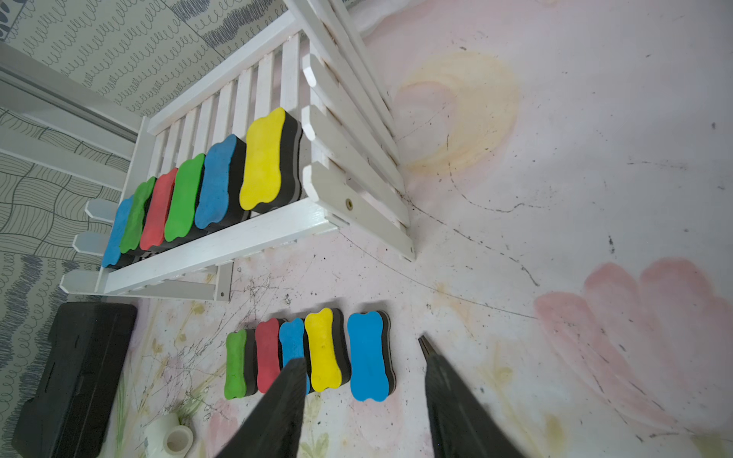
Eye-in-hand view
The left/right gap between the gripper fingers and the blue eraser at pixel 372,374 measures 0.8 centimetres right.
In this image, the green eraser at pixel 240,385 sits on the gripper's left.
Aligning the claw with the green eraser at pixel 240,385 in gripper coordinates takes 14.4 centimetres left and 20.3 centimetres down.
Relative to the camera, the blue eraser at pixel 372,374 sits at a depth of 23.2 centimetres.
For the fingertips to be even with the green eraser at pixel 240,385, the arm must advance 12.5 centimetres.
